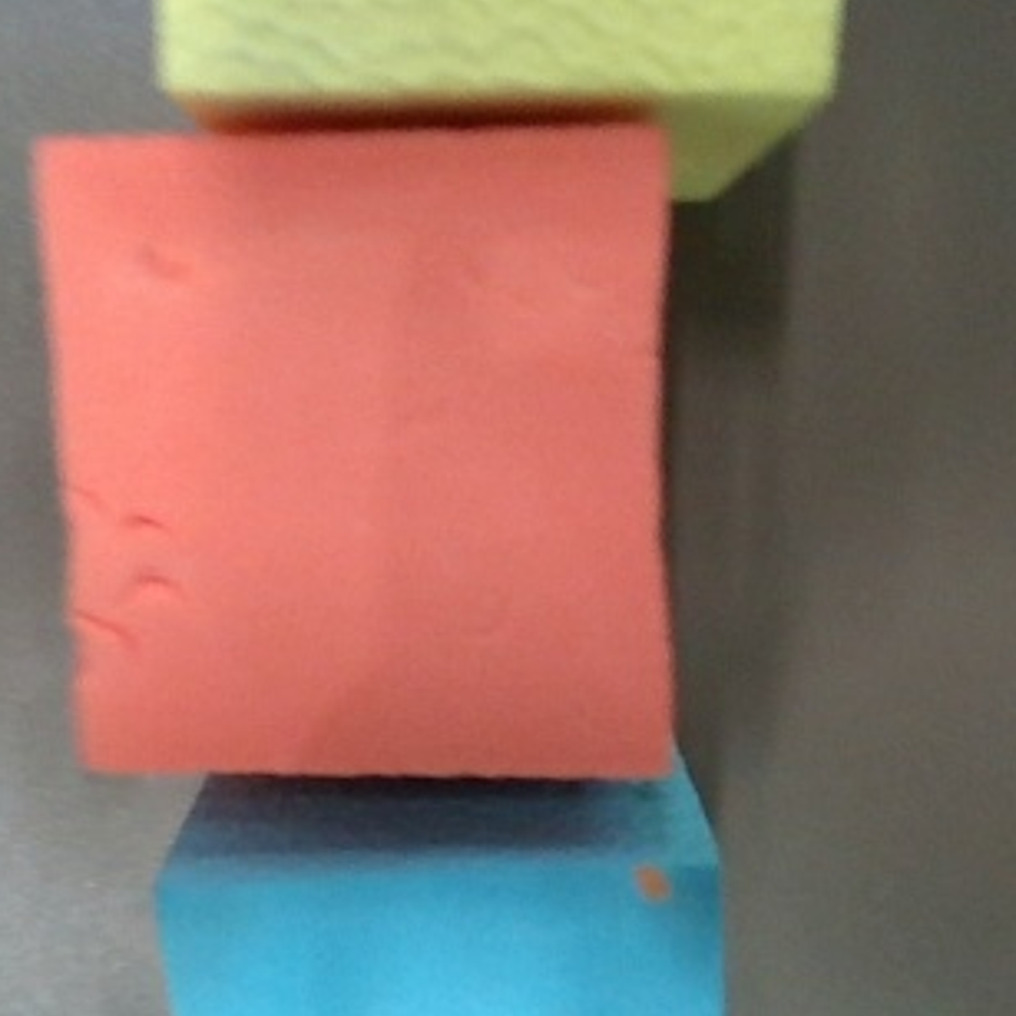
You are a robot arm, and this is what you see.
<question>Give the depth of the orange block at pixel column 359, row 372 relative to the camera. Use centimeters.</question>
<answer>Roughly 12.0 centimeters</answer>
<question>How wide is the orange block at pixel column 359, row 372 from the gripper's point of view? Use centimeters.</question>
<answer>Roughly 5.7 centimeters</answer>
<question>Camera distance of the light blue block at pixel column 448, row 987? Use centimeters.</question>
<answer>Roughly 13.5 centimeters</answer>
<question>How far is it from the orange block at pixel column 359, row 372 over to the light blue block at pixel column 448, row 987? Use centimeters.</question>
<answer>Roughly 6.4 centimeters</answer>
